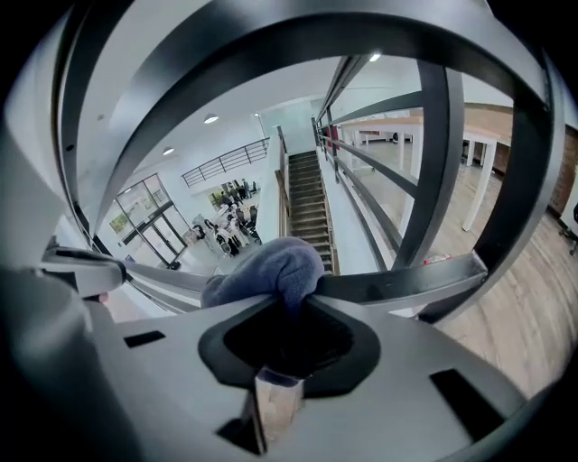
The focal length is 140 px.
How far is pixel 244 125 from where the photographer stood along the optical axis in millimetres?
5160

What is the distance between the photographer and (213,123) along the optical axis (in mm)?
4953

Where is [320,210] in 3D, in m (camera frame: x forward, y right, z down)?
(4.453, 1.016, -0.524)

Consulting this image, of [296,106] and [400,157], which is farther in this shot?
[296,106]

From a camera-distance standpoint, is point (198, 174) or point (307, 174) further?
point (198, 174)

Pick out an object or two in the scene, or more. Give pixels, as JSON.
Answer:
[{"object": "bunched cloth", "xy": [266, 272]}, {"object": "dark bar", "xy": [406, 275]}]

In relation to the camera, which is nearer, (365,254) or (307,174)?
(365,254)

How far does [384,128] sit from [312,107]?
7285 millimetres

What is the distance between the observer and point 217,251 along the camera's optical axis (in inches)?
242.36

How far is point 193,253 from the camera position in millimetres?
6516

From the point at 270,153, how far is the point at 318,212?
2.457 metres

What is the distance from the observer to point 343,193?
135.7 cm

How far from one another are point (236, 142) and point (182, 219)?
5.609 m

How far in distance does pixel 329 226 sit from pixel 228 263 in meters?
4.209

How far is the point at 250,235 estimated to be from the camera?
5842mm

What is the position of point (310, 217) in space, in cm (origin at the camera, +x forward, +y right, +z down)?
(449.0, 68.5, -28.3)

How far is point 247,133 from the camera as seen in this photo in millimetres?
5393

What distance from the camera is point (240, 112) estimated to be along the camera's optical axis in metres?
4.705
